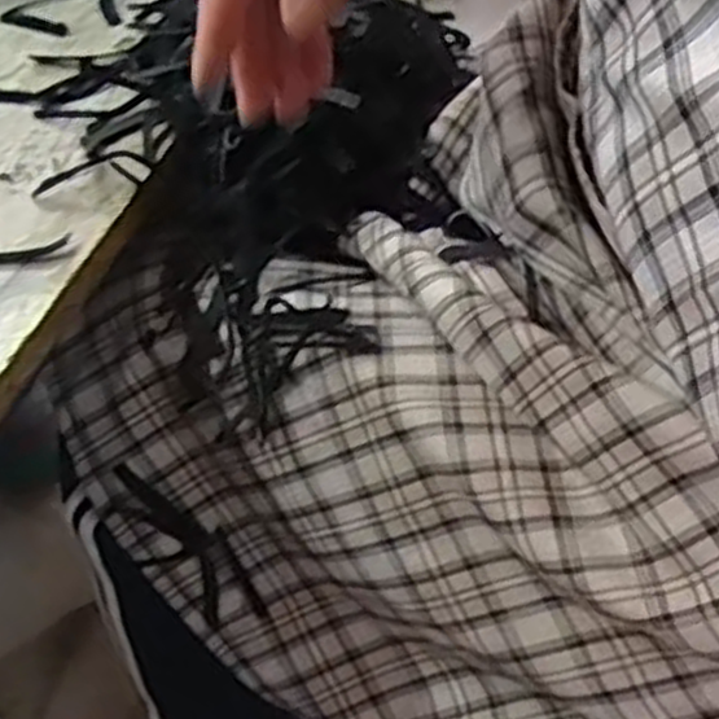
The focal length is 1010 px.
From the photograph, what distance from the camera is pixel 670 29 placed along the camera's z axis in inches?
9.62

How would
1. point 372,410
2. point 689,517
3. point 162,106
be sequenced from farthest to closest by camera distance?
point 162,106 → point 372,410 → point 689,517

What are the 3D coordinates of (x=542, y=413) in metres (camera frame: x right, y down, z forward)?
(0.066, 0.020, 0.365)

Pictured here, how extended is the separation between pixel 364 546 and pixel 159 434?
0.122 meters

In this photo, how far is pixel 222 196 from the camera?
0.485 metres

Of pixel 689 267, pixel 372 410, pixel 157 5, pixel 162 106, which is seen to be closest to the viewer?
pixel 689 267

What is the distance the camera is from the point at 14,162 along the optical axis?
1.655 ft

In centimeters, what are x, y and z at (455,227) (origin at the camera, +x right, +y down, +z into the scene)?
(4.5, -6.1, 47.0)

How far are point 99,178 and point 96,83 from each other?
0.309ft

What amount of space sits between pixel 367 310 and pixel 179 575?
173 millimetres

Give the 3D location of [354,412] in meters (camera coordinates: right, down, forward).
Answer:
(-0.002, 0.022, 0.419)

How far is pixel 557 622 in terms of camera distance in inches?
15.29

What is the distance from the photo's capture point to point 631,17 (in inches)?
10.19

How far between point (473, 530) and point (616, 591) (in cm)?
6.9

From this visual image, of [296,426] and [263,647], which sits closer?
[296,426]

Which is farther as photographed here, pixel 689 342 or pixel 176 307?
pixel 176 307

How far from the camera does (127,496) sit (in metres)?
0.494

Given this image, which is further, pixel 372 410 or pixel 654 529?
pixel 372 410

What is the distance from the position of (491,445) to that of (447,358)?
4.5 centimetres

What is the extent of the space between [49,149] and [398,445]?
9.57 inches

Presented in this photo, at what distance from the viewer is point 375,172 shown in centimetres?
49.3

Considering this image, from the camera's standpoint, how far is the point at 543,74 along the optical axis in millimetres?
391

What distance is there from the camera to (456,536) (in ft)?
1.321
